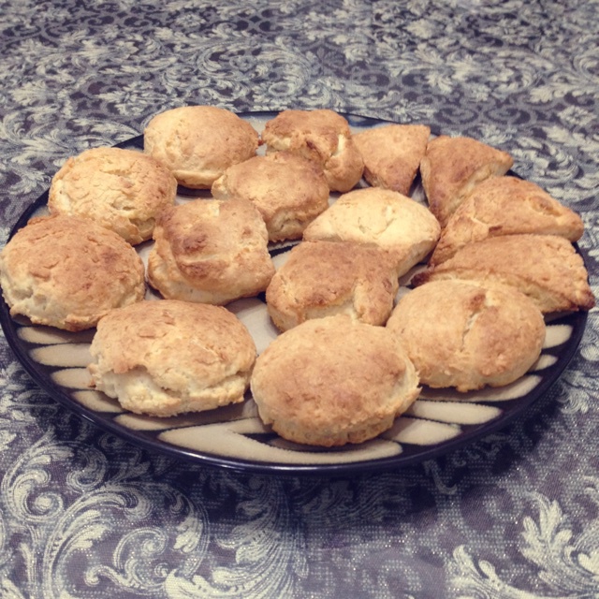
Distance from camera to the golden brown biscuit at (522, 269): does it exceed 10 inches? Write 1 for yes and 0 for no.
1
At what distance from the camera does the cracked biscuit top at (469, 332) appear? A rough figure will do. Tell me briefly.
16 inches.
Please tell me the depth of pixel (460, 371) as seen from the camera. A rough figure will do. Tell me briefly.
Looks like 16 inches.
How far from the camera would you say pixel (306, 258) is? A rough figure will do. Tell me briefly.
Its depth is about 18 inches.
